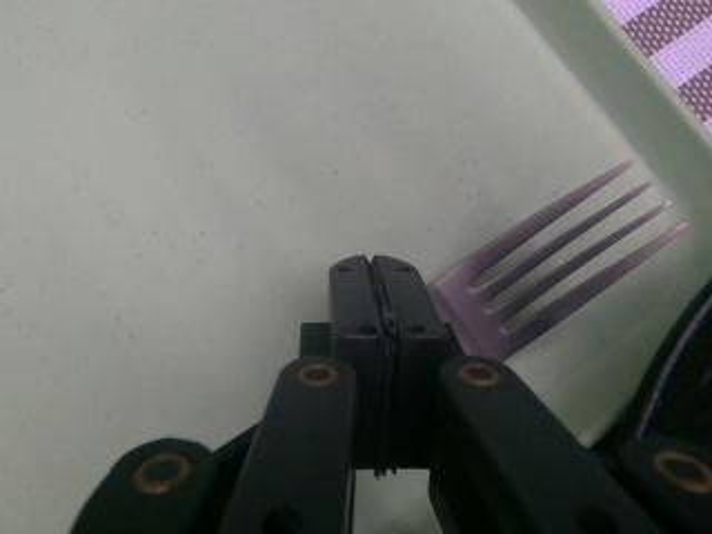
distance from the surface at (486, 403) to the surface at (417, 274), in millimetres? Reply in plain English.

The actual distance between the surface at (486, 403) and the surface at (417, 274) is close to 34 mm.

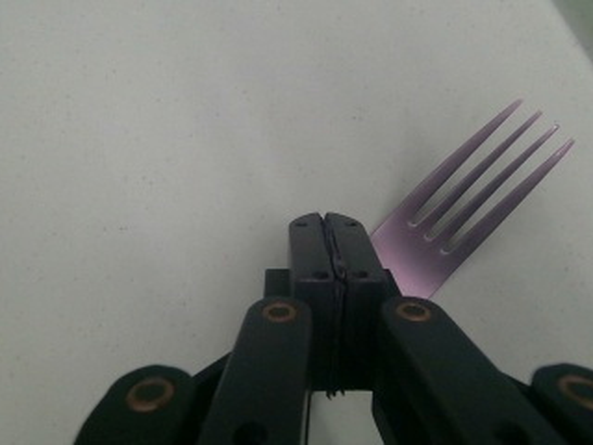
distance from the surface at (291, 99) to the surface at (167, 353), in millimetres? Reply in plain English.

The actual distance between the surface at (291, 99) and the surface at (167, 353) is close to 83 mm.

